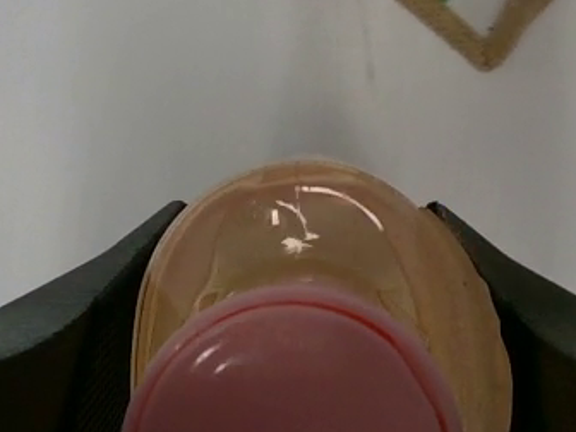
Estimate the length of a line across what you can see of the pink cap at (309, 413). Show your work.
Actual span ≈ 3.8 cm
Opposite edges: (127, 413), (456, 413)
Span in pixels = 456 - 127 = 329 px
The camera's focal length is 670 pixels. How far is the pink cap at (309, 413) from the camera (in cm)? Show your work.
Depth = focal length · actual span / span in pixels = 670 · 3.8 / 329 = 7.7 cm
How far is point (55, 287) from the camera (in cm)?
9.7
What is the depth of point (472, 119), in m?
0.266
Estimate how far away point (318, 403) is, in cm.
7.5
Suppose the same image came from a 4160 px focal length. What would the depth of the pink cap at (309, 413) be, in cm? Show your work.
Depth = focal length · actual span / span in pixels = 4160 · 3.8 / 329 = 48.0 cm
